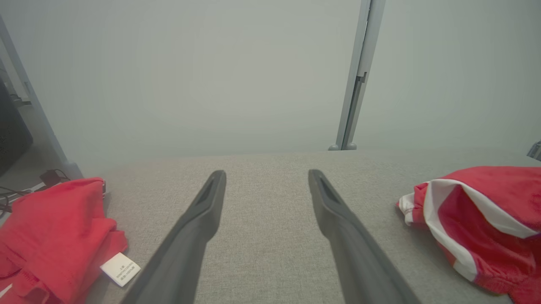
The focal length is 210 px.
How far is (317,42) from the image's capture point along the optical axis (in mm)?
617

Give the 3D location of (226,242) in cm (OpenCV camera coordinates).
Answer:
(-5.5, 10.1, 25.6)

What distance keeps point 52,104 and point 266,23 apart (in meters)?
0.674

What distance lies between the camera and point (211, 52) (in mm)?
590

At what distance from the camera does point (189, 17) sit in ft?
1.773

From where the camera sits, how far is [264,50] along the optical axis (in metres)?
0.607

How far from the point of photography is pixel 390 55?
664mm

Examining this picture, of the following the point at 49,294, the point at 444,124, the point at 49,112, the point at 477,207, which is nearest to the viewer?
the point at 49,294

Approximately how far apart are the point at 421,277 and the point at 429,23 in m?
0.764

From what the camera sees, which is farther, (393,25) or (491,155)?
(393,25)

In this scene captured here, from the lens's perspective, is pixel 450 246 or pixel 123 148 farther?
pixel 123 148

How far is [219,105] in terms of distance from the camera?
2.181ft

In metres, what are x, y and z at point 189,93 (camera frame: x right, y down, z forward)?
(-0.249, -0.208, 0.634)

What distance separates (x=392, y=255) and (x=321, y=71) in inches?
22.79

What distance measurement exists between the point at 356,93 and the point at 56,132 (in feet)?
3.254

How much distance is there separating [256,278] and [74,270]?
6.60 inches

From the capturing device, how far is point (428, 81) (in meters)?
0.717

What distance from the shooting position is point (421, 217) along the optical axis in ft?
0.835

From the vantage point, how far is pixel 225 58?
603 millimetres

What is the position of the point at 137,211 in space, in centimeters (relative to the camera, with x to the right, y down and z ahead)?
(-19.8, 7.6, 30.4)

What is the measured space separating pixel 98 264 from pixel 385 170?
1.478 ft

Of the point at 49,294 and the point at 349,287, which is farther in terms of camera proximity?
the point at 49,294

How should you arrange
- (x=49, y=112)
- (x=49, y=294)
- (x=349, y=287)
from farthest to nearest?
(x=49, y=112)
(x=49, y=294)
(x=349, y=287)
